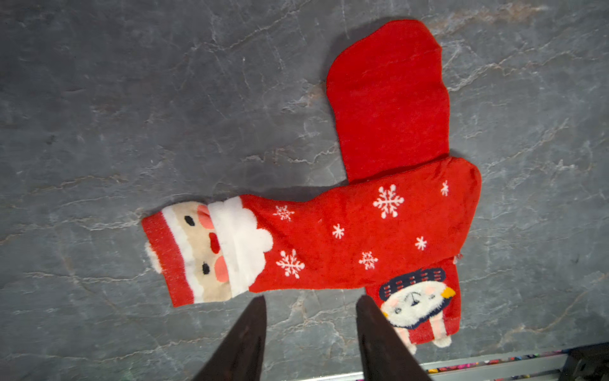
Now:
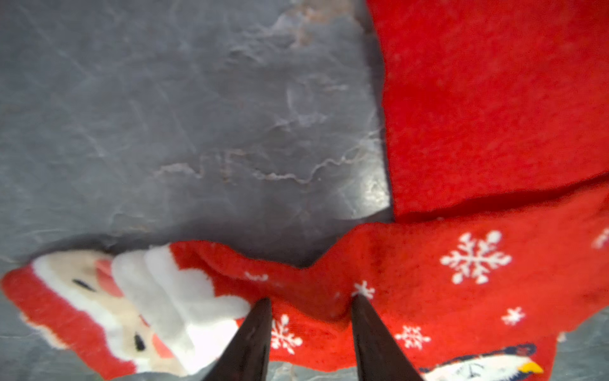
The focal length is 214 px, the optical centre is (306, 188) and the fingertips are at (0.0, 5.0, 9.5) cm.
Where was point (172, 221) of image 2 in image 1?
[245, 186]
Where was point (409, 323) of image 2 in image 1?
[364, 249]
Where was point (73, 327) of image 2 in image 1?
[169, 256]
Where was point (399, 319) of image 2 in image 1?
[359, 247]
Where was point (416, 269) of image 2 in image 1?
[362, 210]
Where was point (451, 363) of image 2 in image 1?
[398, 287]
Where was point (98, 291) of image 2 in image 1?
[195, 224]
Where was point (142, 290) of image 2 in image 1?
[221, 221]
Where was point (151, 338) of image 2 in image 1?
[214, 263]
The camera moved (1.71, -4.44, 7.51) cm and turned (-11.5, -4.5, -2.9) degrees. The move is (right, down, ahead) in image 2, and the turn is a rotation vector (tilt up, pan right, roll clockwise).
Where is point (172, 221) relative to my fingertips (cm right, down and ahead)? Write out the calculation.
Same point in image 1: (245, 186)
Lens distortion: small
Without the rotation = (245, 186) rotated by (11.5, 4.5, 2.9) degrees = (263, 140)
Disparity in x = 263 - 172 = 91 px
Pixels from centre = 263 - 306 = -43 px
Depth = (focal length * move right - pixels from centre * move ahead) / disparity = (214 * 1.71 - (-43) * 7.51) / 91 = (365.94 - (-322.93)) / 91 = 688.87 / 91 = 7.6 cm
Right of the camera = (x - centre x) * depth / focal length = (172 - 306) * 7.6 / 214 = -4.8 cm
Down from the camera = (y - centre y) * depth / focal length = (221 - 188) * 7.6 / 214 = 1.2 cm
From the fingertips = (right, down, depth) - fingertips = (-4.8, 1.2, 7.6) - (0.0, 5.0, 9.5) = (-4.8, -3.8, -1.9) cm
Between the fingers? no
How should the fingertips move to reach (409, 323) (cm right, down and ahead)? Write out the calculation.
Same point in image 1: (364, 249)
Lens distortion: small
Without the rotation = (364, 249) rotated by (11.5, 4.5, 2.9) degrees = (378, 209)
Disparity in y = 209 - 323 = -114 px
Pixels from centre = 209 - 188 = 21 px
Depth = (focal length * move down - pixels from centre * move ahead) / disparity = (214 * (-4.44) - 21 * 7.51) / (-114) = (-950.16 - 157.71) / (-114) = -1107.87 / (-114) = 9.7 cm
Right of the camera ≈ 4.7 cm
Down from the camera ≈ 5.8 cm
From the fingertips = (right, down, depth) - fingertips = (4.7, 5.8, 9.7) - (0.0, 5.0, 9.5) = (4.7, 0.8, 0.2) cm
Between the fingers? maybe
